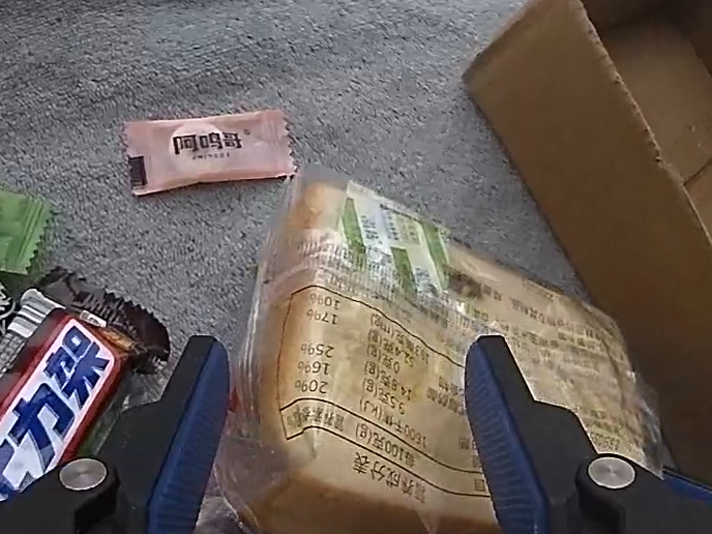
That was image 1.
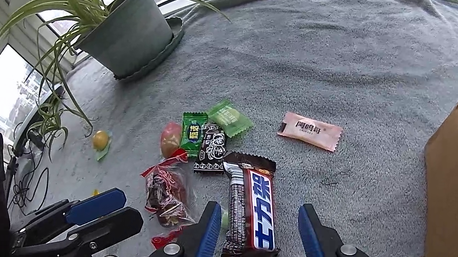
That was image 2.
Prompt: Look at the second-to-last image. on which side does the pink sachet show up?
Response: left

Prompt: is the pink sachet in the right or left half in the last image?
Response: right

